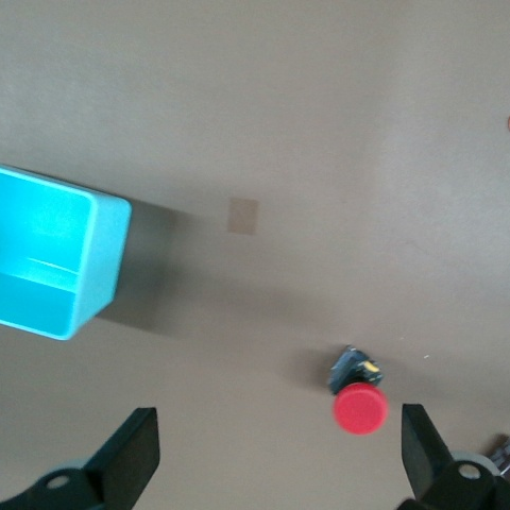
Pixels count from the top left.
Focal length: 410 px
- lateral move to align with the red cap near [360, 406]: right: 47 millimetres
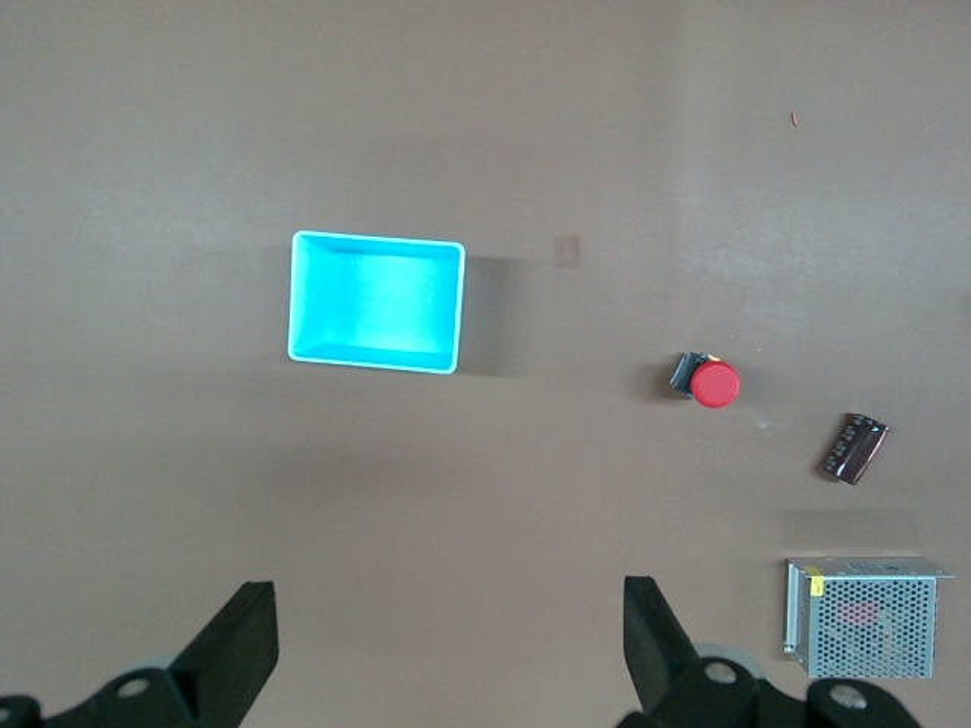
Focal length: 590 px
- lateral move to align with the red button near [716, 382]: right: 192 millimetres
